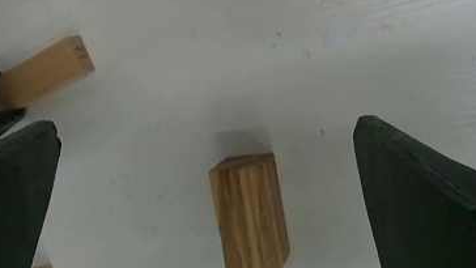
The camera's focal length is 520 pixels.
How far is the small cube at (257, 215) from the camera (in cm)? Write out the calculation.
Actual span ≈ 3.6 cm
Opposite edges: (218, 222), (283, 212)
Apparent span = √((283 - 218)² + (222 - 212)²) = 66 px
Distance = focal length × actual span / apparent span = 520 × 3.6 / 66 = 28.4 cm
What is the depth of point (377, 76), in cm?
27.2
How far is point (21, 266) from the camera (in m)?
0.12
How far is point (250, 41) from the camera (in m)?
0.29
